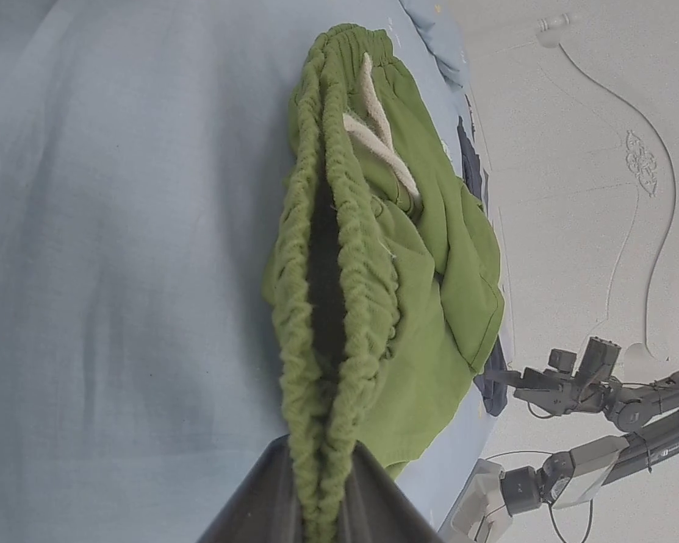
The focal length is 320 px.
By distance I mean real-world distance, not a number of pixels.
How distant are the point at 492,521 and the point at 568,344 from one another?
609 millimetres

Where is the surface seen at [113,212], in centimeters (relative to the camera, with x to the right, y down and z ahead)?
(-6.8, -1.8, 8.1)

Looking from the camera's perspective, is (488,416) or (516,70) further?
(516,70)

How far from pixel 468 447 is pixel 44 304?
1.858 ft

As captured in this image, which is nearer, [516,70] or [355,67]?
[355,67]

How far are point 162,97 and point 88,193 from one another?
0.05 meters

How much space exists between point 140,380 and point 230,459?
0.05 meters

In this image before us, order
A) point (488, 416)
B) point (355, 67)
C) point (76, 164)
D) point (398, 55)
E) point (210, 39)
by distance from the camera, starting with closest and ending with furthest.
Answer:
1. point (76, 164)
2. point (210, 39)
3. point (355, 67)
4. point (398, 55)
5. point (488, 416)

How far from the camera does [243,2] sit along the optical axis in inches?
5.38

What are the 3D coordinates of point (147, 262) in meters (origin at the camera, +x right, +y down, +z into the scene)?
(-0.060, -0.003, 0.090)

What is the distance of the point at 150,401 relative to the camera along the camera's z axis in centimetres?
8.3

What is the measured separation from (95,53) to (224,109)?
0.06 meters

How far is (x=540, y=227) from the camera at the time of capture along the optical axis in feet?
3.02

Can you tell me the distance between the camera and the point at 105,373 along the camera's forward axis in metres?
0.07

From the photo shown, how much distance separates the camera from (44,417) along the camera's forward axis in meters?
0.06

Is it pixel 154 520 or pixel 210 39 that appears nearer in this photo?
pixel 154 520

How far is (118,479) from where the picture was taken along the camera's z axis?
68 mm

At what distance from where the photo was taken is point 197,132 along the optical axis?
11.0cm

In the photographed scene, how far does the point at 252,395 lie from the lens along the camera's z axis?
11.9 centimetres

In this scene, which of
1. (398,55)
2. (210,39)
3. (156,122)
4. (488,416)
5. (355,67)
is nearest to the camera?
(156,122)

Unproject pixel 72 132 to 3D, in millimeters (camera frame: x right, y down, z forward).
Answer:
(-77, -41, 70)

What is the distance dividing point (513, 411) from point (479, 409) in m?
0.42

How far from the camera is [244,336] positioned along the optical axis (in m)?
0.12
